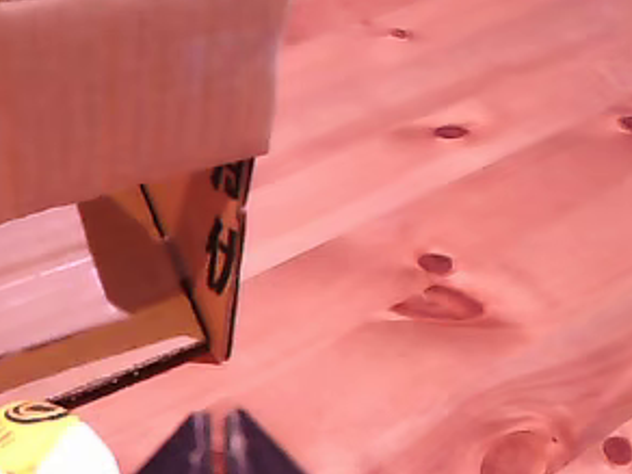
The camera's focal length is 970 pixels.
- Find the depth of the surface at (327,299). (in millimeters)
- 424 millimeters
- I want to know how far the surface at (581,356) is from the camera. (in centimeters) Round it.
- 42 centimeters
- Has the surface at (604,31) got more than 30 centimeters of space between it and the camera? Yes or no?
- yes
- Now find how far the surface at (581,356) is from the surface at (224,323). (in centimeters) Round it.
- 15 centimeters
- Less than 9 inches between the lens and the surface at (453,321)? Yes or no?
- no
